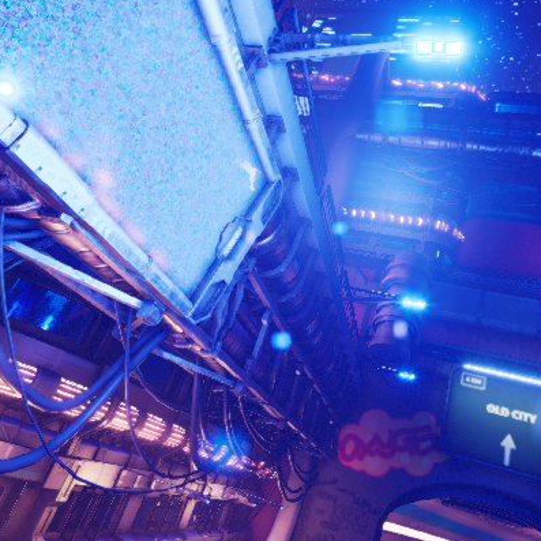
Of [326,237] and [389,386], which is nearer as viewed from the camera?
[326,237]

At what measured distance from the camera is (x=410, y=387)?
2798cm

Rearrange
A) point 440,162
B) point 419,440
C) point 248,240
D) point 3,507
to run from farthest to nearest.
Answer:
point 440,162 → point 419,440 → point 3,507 → point 248,240

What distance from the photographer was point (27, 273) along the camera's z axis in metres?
12.4

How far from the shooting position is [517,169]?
41.7 metres

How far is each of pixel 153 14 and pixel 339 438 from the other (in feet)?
89.0

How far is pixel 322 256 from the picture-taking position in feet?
44.3

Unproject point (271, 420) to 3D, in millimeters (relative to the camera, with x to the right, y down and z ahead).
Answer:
(136, 5410, 15709)

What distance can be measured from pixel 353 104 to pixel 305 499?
38428 millimetres

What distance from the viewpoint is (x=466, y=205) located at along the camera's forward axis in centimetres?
4761

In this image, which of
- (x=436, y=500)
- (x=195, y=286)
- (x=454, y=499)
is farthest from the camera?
(x=436, y=500)

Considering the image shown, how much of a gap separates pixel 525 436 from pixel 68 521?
23.8m

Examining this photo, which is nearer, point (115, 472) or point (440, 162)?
point (115, 472)

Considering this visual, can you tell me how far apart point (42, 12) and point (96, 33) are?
0.52 m

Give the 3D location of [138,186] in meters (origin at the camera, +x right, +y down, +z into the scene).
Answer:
(-1.55, -1.01, 5.45)

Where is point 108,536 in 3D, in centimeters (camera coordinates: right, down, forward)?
(-537, 899, 1526)

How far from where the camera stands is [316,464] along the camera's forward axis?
27.2 meters

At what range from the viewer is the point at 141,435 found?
1451 centimetres

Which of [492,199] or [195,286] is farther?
[492,199]

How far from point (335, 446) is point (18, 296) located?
21449 mm

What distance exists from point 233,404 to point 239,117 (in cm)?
1085

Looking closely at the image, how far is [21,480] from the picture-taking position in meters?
11.2

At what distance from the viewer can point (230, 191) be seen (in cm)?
712
